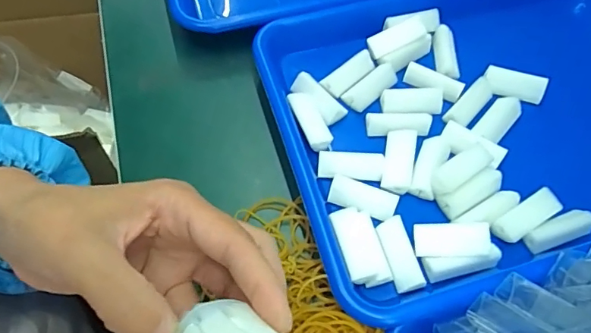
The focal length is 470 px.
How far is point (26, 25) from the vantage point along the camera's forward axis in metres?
0.722

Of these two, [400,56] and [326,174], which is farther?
[400,56]

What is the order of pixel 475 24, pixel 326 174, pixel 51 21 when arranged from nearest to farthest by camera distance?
pixel 326 174
pixel 475 24
pixel 51 21

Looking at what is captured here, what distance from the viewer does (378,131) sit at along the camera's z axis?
350mm

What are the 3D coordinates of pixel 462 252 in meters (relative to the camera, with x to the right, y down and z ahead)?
(0.104, 0.053, 0.292)

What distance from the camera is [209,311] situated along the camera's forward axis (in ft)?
0.617

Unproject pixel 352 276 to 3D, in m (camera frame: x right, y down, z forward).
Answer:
(0.034, 0.066, 0.283)

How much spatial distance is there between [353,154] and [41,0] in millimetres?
524

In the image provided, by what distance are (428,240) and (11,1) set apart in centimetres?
62.6

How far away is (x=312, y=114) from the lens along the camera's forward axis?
1.130 feet

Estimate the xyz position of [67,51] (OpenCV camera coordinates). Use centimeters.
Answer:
(-36.3, -18.4, 75.7)

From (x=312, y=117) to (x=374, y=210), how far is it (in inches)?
3.22

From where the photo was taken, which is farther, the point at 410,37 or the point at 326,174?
the point at 410,37

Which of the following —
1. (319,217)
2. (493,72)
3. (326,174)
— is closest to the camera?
(319,217)

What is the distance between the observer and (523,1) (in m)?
0.423

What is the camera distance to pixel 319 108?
0.350 m

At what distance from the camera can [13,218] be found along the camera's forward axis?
20.3 cm

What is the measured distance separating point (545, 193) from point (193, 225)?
241 millimetres

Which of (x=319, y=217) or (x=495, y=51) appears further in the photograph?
(x=495, y=51)

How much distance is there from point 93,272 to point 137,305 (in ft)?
0.070

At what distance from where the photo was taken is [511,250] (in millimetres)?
307

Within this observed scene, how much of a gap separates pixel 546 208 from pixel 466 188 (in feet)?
0.179

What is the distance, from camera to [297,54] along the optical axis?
0.391 m
